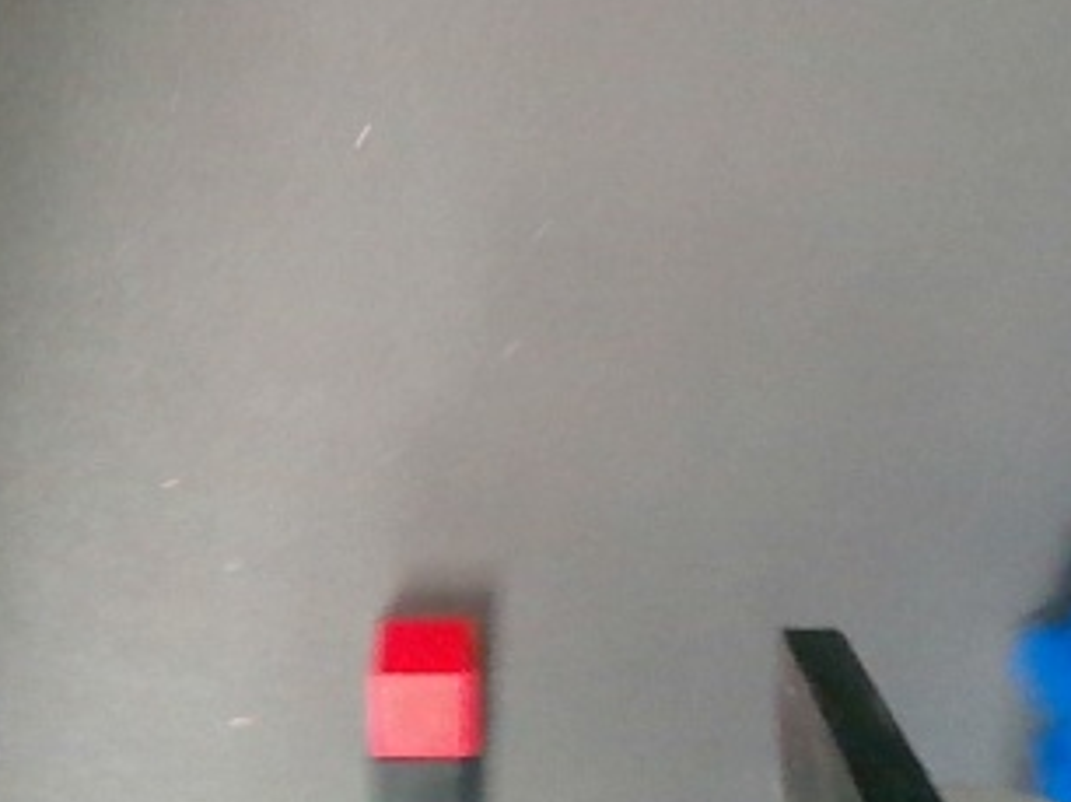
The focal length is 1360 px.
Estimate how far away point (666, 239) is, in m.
0.468
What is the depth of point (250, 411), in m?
0.480
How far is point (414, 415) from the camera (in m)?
0.482
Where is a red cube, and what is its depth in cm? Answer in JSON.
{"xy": [425, 688], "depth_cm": 48.2}
